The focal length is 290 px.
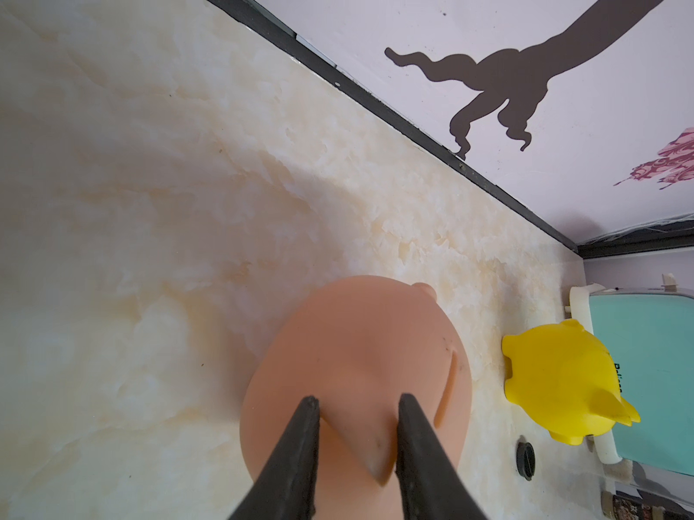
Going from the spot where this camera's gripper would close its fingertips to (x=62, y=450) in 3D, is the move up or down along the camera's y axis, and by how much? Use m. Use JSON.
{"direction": "down", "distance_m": 0.026}

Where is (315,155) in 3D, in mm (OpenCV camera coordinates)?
(-24, -76, 225)

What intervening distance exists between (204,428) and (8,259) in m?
0.109

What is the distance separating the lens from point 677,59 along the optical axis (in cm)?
26.4

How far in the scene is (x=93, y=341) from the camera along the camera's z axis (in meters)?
0.134

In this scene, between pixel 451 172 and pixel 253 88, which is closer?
pixel 253 88

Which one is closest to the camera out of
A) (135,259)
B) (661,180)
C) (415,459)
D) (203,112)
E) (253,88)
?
(415,459)

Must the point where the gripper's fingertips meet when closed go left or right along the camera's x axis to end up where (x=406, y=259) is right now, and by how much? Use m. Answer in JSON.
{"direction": "right", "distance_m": 0.055}

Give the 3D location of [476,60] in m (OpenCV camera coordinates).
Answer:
(0.128, -0.183, 0.276)

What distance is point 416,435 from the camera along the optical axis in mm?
76

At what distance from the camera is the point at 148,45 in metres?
0.161

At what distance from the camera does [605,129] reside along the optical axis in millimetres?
355

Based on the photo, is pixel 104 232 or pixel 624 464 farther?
pixel 624 464

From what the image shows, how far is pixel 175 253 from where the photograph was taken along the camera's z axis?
0.157 m

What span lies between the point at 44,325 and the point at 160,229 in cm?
5.7

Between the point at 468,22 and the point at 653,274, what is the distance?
749 mm

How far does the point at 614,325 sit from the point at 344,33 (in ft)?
1.914

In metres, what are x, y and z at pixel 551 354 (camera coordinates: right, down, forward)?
(0.226, 0.097, 0.319)

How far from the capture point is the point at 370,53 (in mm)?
266

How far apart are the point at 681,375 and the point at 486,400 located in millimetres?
345

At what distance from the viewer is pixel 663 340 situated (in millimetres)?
432

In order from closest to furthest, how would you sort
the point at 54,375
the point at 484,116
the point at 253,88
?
the point at 54,375 → the point at 253,88 → the point at 484,116

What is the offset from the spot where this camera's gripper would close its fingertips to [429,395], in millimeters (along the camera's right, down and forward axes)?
(28, -1, 11)

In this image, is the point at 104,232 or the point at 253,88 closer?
the point at 104,232

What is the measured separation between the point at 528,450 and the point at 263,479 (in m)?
0.419

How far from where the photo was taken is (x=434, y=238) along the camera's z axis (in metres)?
0.309

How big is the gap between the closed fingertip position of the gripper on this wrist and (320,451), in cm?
1.4
